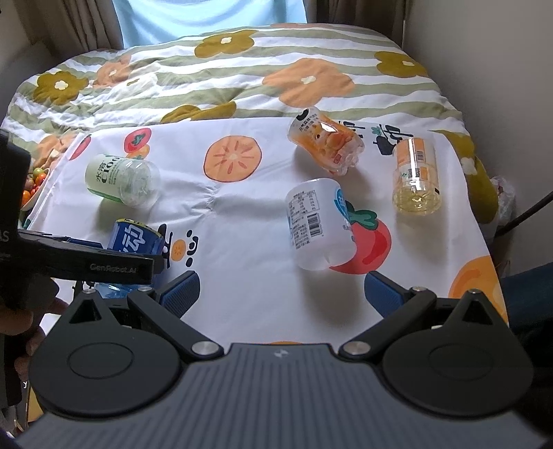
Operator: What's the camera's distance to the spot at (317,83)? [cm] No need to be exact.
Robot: 73 cm
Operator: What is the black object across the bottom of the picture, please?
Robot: A gripper with two jaws
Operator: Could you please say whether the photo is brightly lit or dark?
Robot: Brightly lit
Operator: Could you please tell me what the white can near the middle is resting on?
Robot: A fruit-patterned tablecloth
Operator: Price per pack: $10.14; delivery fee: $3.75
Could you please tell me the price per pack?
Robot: The price per pack is $10.14.
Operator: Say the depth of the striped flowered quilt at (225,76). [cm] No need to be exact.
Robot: 79 cm
